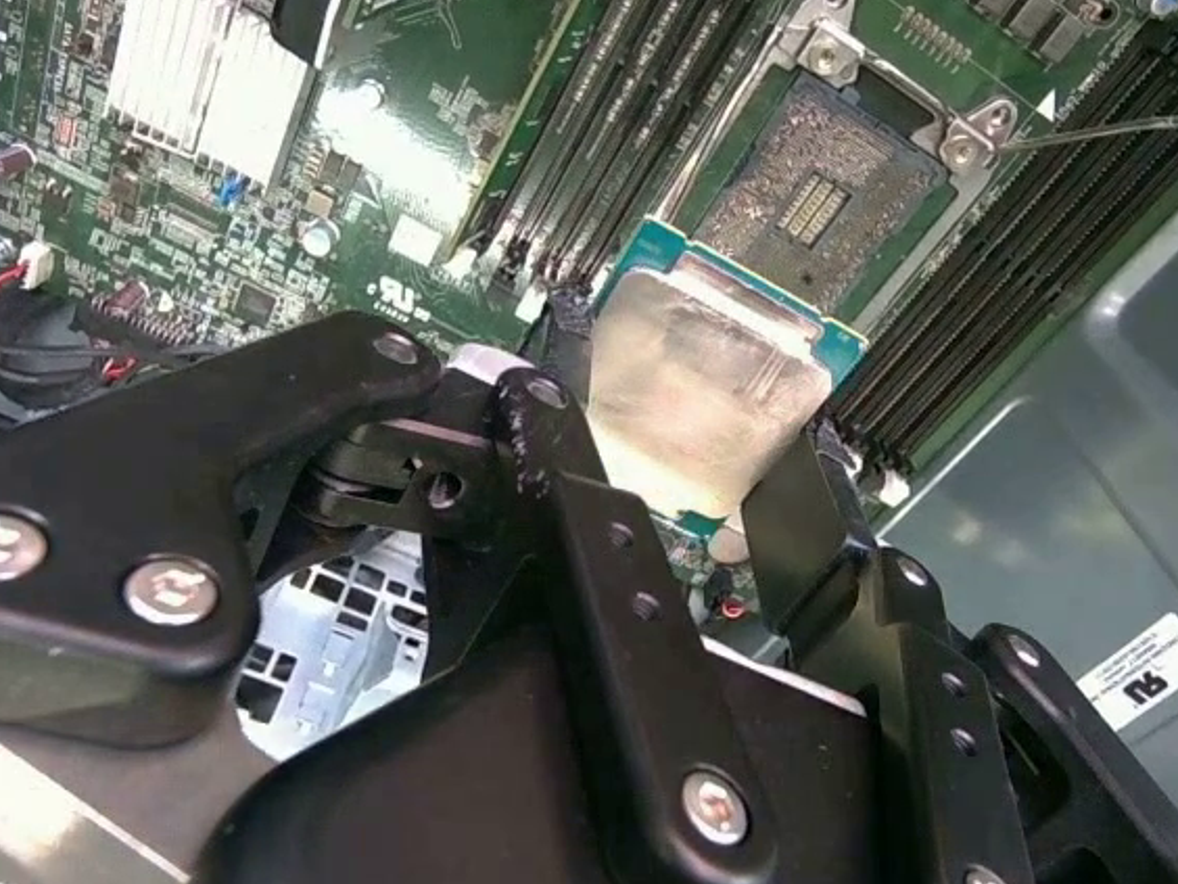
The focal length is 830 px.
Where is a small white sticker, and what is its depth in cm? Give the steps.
Location: (1164, 659)
Endpoints: (1125, 647), (1164, 701)
Span in pixels = √((1164 − 1125)² + (701 − 647)²) = 67 px
Actual span ≈ 1.4 cm
Depth = focal length × actual span / span in pixels = 830 × 1.4 / 67 = 17.3 cm
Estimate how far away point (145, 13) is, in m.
0.203
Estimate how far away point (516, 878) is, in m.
0.057
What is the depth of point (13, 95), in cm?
22.3
